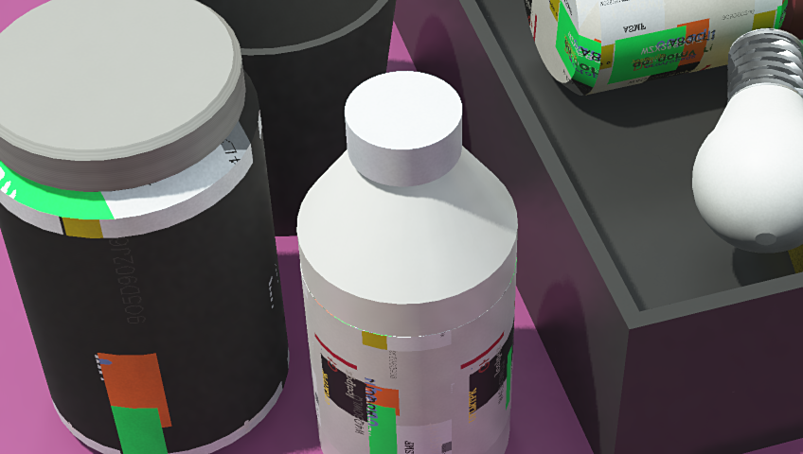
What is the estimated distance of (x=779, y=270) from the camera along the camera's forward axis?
1.754 ft

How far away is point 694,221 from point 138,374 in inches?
8.26

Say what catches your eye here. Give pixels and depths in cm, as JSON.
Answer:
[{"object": "bottle", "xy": [409, 280], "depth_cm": 40.7}]

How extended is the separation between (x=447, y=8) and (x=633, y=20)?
65 millimetres

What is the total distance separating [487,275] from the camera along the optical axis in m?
0.414

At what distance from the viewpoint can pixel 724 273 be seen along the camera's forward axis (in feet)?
1.753

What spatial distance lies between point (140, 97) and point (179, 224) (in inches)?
1.37

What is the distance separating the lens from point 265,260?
0.457 metres

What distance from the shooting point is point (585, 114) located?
1.942ft

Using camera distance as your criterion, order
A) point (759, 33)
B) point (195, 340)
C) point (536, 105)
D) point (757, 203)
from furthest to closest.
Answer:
point (536, 105) > point (759, 33) > point (757, 203) > point (195, 340)

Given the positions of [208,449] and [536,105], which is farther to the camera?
[536,105]

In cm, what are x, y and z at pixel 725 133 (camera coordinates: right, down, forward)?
(10.1, -2.9, 48.9)

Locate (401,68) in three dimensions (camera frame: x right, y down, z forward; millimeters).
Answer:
(0, -62, 618)

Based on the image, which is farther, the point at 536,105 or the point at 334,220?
the point at 536,105

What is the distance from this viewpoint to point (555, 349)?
1.656ft

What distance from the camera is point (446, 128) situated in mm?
395

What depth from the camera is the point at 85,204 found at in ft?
1.328

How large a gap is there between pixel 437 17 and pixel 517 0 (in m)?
0.087
